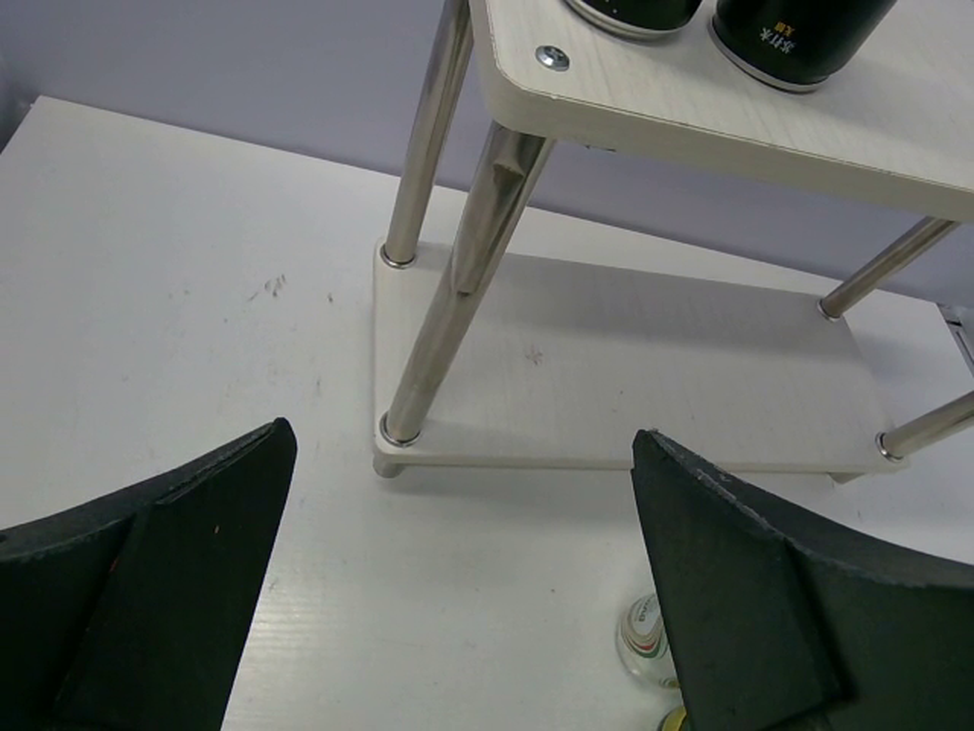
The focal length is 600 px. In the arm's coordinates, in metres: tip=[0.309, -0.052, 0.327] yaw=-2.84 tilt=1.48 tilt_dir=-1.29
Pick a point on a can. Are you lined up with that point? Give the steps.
Can: at (789, 44)
Where the gripper would land if lowered vertically: (338, 641)
Gap right in the picture ≈ 0.101 m
Gap up in the picture ≈ 0.151 m
Picture right, in the arm's axes = (cos(yaw), sin(yaw)) = (cos(-2.84), sin(-2.84)) = (-0.955, -0.297)
Picture up, in the arm's axes = (-sin(yaw), cos(yaw)) = (0.297, -0.955)
Move = gap right · picture right + gap up · picture up = 0.101 · (-0.955, -0.297) + 0.151 · (0.297, -0.955) = (-0.052, -0.174) m
Goal = tip + move = (0.309, -0.052) + (-0.052, -0.174) = (0.257, -0.226) m
Distance to move = √((-0.052)² + (-0.174)²) = 0.182 m
Lined up (within 0.02 m)? 0.182 ≥ 0.02, so no
